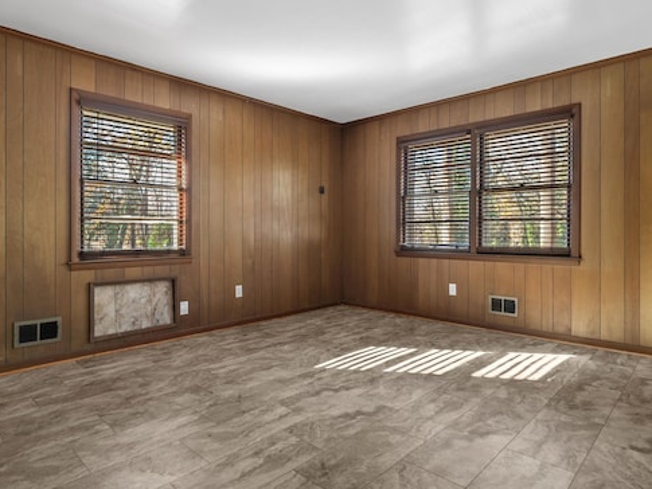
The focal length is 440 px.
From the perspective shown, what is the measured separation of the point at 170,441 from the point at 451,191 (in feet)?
12.1

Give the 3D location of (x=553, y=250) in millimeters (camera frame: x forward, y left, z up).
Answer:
(4031, -2119, -55)

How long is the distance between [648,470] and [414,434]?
989 mm

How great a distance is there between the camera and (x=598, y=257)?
3.73 metres

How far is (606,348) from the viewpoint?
367cm

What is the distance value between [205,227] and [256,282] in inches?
34.9

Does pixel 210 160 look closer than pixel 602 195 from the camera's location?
No

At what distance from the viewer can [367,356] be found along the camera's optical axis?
3545 mm

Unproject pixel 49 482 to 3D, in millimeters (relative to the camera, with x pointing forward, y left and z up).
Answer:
(1826, 1119, -965)

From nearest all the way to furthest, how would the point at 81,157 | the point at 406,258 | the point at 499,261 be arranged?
the point at 81,157
the point at 499,261
the point at 406,258

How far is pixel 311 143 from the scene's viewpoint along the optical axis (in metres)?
5.49

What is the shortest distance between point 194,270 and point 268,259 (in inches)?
36.8

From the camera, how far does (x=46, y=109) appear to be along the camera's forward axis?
11.3ft

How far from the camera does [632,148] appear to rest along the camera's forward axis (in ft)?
11.6

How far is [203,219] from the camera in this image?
442 cm

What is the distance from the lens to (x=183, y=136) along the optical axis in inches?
168

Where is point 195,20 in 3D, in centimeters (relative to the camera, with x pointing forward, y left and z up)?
(305, 90, 154)

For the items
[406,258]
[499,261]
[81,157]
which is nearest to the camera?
[81,157]

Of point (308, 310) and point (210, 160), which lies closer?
point (210, 160)

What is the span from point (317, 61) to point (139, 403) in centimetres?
293

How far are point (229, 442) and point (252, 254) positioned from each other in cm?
289

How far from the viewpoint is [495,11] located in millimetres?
2840

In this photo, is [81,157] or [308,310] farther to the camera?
[308,310]
